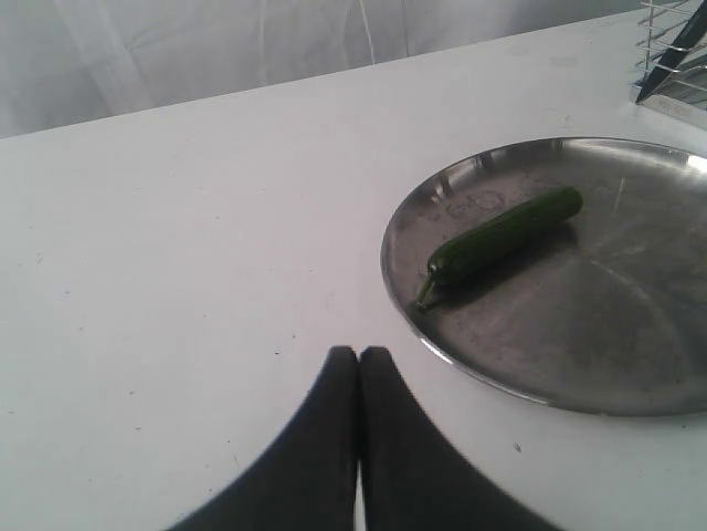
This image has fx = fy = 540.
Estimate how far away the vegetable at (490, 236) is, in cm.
30.5
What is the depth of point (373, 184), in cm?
41.8
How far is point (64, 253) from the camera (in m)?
0.406
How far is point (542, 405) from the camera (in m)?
0.240
